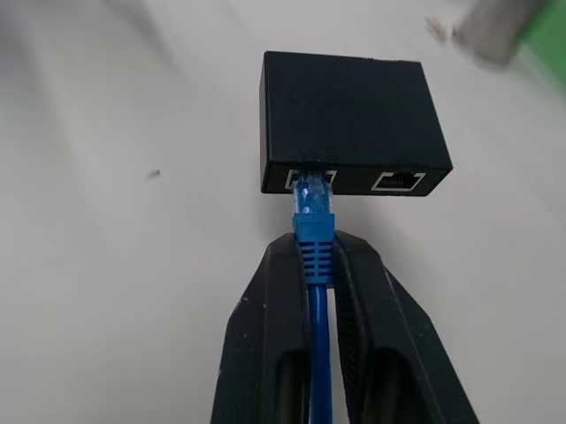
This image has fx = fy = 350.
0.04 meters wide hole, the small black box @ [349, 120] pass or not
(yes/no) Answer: no
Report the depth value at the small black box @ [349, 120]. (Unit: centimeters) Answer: That's 10 centimeters.
